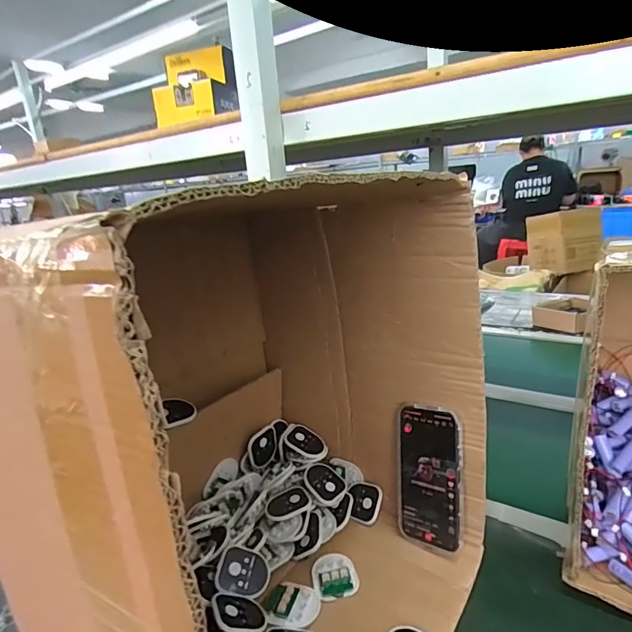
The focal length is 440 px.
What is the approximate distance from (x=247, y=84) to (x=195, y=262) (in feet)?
0.817

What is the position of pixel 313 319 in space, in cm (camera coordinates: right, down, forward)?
(-0.3, 0.5, 60.5)

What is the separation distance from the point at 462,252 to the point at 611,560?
363mm

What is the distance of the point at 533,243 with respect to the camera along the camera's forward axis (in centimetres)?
225.2

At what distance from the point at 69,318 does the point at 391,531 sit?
1.655 ft

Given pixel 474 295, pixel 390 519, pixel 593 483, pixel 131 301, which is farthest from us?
pixel 390 519

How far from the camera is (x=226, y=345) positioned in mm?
600

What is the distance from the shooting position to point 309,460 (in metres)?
0.608

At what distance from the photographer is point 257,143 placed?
590 millimetres

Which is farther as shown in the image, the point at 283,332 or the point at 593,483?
the point at 283,332

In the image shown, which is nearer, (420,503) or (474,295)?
(474,295)

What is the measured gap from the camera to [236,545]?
510 mm

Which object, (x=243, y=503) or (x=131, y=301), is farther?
(x=243, y=503)

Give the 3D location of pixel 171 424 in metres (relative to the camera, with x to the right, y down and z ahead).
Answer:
(-0.161, 0.121, 0.486)

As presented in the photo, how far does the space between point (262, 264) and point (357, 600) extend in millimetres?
421

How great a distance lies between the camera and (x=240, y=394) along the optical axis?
57.4 cm

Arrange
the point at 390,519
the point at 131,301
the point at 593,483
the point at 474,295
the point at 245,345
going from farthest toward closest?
the point at 245,345 > the point at 390,519 > the point at 593,483 > the point at 474,295 > the point at 131,301

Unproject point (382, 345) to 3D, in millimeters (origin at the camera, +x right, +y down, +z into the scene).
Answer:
(85, 38, 553)

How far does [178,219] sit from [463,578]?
51.3cm

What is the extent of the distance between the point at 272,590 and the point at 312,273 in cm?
37.9

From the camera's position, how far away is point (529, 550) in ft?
1.676

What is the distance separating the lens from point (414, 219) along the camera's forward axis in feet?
1.493

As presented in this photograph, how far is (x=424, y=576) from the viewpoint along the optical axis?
0.487 meters
